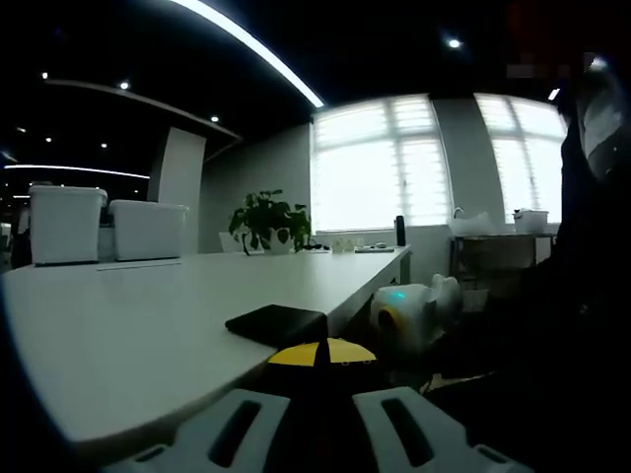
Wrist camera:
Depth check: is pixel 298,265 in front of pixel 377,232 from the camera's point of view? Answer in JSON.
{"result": true}
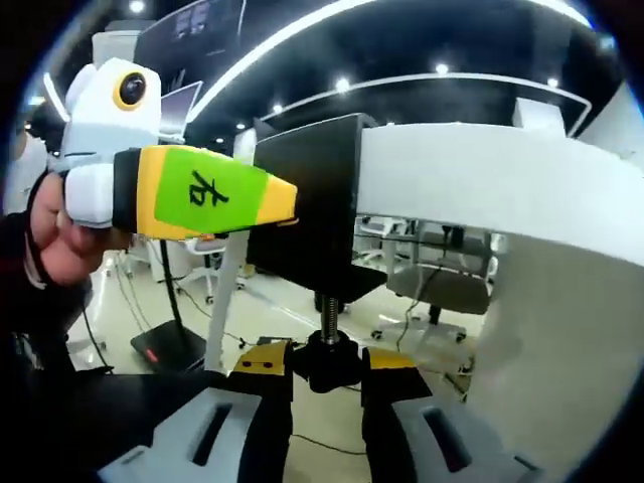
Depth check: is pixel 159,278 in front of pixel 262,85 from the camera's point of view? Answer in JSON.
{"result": true}
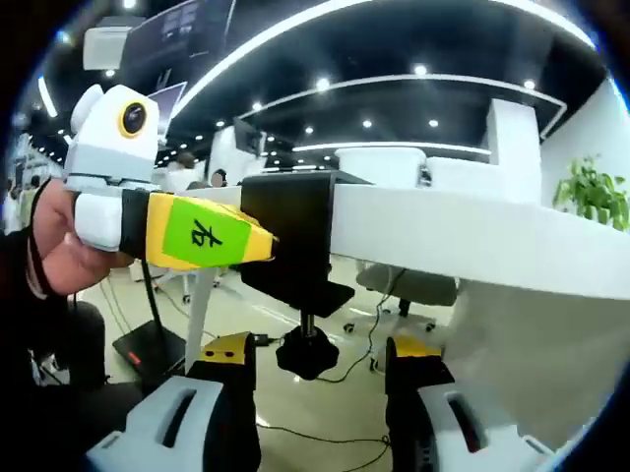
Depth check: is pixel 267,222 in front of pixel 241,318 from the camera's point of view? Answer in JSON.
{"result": true}
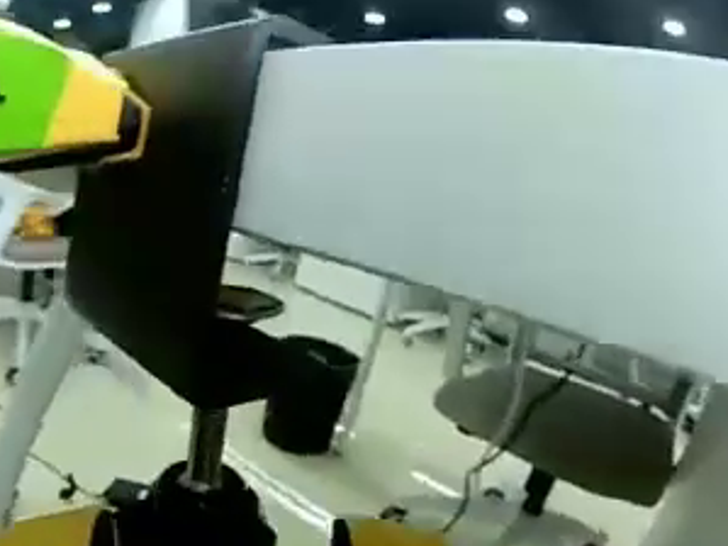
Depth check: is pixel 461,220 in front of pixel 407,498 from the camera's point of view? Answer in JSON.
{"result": true}
